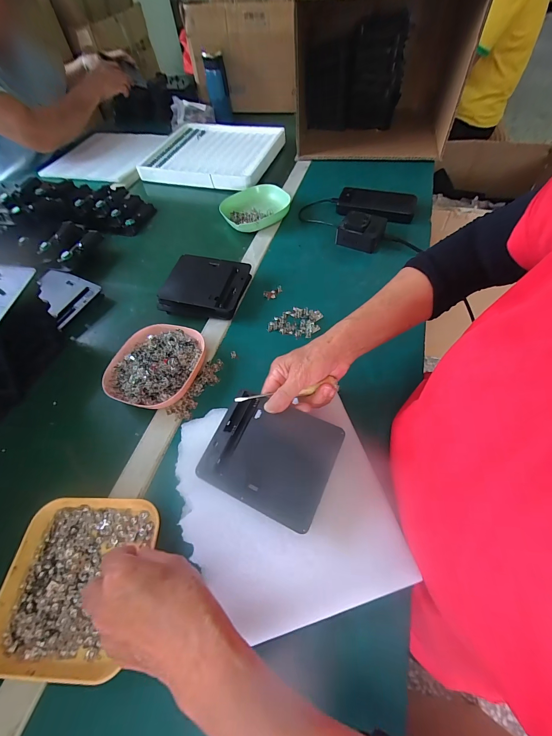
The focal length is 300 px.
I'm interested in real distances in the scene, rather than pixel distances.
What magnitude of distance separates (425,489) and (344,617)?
137 millimetres

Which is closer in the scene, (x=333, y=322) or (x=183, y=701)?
(x=183, y=701)

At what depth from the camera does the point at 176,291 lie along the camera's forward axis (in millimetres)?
491

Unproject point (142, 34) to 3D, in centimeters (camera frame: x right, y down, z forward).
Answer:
(-74.4, -186.7, 166.3)

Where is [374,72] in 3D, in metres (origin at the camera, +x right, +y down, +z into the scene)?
(0.242, -0.724, 0.729)

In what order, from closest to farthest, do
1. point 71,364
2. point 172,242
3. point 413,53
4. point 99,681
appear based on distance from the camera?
point 99,681
point 71,364
point 172,242
point 413,53

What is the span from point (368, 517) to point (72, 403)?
1.421ft

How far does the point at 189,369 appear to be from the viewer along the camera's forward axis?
429mm

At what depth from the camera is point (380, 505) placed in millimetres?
323

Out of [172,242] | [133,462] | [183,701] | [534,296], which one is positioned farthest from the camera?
[172,242]

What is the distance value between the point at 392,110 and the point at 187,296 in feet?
2.707

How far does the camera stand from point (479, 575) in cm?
20.4

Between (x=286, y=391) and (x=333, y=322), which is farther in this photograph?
(x=333, y=322)

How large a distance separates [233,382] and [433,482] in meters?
0.269

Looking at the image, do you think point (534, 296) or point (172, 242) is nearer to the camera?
point (534, 296)

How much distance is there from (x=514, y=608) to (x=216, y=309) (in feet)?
1.479

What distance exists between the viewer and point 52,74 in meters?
0.792

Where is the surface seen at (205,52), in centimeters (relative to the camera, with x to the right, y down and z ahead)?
(-19.2, -85.6, 80.7)

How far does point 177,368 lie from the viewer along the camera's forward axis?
424 mm

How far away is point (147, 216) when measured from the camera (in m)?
0.679

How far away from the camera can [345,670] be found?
24.1cm

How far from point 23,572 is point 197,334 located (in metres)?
0.332

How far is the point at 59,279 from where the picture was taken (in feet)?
1.811
